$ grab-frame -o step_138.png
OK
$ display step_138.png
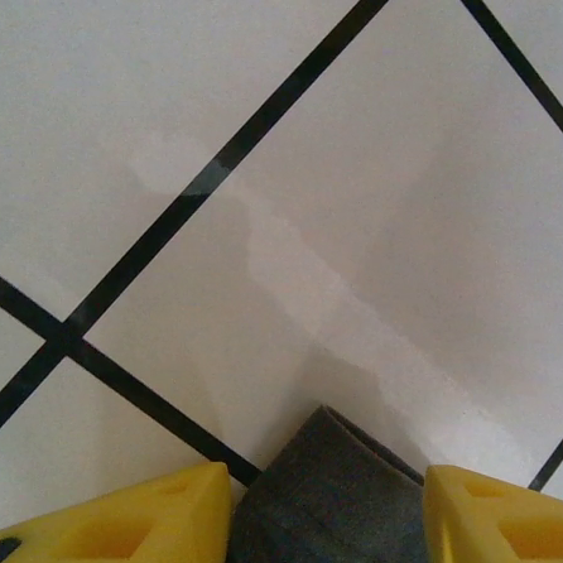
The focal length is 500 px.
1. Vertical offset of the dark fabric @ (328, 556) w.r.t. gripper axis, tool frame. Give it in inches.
0.5 inches down
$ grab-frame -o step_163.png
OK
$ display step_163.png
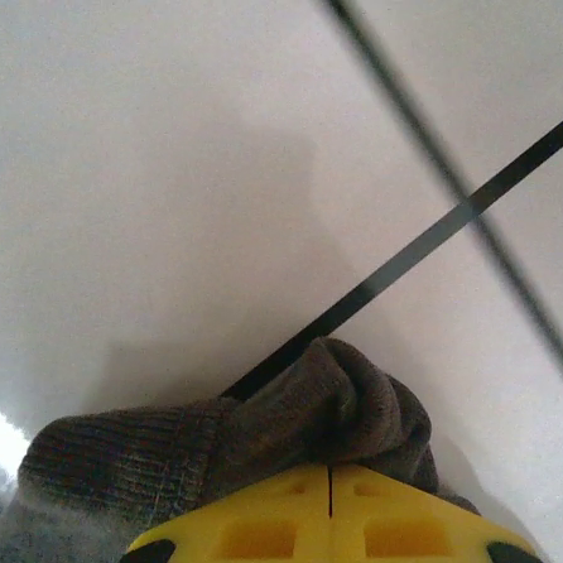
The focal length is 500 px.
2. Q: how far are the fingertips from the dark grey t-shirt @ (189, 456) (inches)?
roughly 1.2 inches
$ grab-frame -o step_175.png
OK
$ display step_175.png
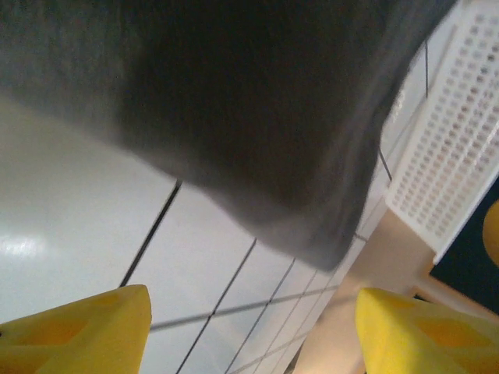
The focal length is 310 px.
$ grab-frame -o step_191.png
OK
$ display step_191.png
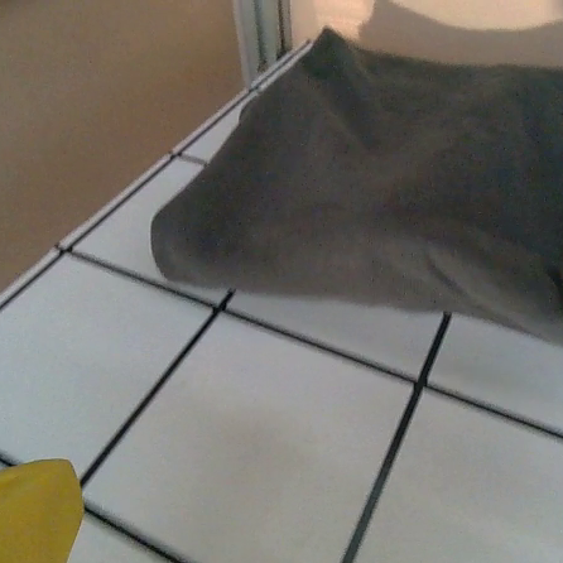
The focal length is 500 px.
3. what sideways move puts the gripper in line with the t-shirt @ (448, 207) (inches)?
2.1 inches right
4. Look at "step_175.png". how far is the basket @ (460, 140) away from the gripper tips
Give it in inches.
roughly 14.3 inches
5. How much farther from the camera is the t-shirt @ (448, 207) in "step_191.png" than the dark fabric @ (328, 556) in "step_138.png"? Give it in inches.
4.5 inches
